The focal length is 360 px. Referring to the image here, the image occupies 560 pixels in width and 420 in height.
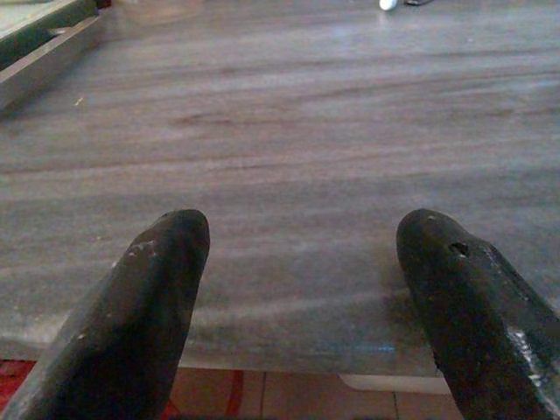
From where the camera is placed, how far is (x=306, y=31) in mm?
281

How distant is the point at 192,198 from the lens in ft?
0.462

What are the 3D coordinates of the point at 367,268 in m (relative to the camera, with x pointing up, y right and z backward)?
(-0.018, 0.027, -0.111)

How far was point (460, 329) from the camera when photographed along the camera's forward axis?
0.227ft

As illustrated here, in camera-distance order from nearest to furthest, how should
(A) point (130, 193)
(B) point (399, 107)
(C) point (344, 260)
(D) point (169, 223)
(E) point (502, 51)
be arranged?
(D) point (169, 223) < (C) point (344, 260) < (A) point (130, 193) < (B) point (399, 107) < (E) point (502, 51)

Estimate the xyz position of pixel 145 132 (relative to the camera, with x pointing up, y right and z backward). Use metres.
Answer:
(0.040, -0.069, -0.182)

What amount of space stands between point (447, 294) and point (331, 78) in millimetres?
165

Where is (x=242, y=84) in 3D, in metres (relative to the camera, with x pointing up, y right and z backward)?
(0.077, -0.023, -0.215)

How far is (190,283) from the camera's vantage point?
0.089 meters

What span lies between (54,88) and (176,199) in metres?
0.154

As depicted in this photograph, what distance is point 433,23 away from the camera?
10.64 inches

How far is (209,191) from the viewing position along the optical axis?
5.65 inches

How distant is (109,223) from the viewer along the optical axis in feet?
0.442

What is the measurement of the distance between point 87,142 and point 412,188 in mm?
155

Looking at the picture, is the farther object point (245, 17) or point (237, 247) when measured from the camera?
point (245, 17)

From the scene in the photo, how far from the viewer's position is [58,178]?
0.156 m

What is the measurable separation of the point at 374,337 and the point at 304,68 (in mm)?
178

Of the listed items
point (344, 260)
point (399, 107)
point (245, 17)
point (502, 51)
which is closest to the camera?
point (344, 260)

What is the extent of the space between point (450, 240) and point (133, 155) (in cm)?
14.2

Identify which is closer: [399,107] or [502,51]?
[399,107]

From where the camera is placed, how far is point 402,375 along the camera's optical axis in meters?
0.088

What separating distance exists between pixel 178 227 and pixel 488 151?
0.131 meters

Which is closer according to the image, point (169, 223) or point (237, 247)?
point (169, 223)
